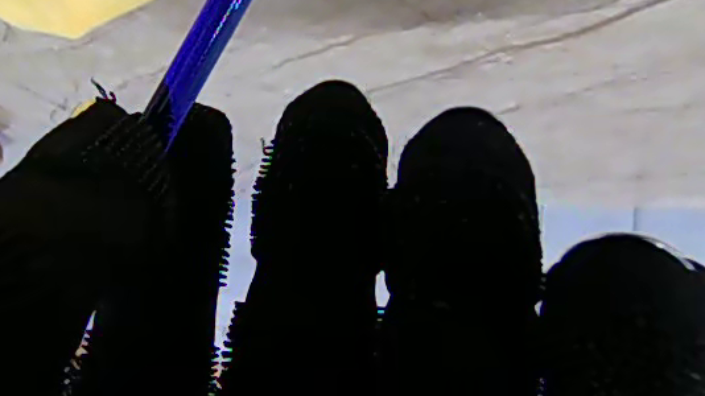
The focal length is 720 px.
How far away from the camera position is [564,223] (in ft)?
1.428

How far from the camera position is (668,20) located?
210mm

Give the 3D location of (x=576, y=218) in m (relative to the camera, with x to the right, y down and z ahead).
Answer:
(0.124, 0.011, 0.433)

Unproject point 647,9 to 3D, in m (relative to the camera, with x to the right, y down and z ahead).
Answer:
(0.078, -0.051, 0.207)

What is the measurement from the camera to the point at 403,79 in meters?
0.273

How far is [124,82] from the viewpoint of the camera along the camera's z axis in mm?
308

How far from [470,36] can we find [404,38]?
21mm

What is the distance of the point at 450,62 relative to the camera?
9.93 inches

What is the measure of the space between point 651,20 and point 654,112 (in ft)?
0.246

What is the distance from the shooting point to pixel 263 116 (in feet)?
1.093

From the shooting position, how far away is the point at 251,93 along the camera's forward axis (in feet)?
0.994

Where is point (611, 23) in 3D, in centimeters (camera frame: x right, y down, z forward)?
(7.2, -4.9, 21.5)

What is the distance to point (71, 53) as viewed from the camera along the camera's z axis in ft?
0.916

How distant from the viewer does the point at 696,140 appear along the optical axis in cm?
30.2
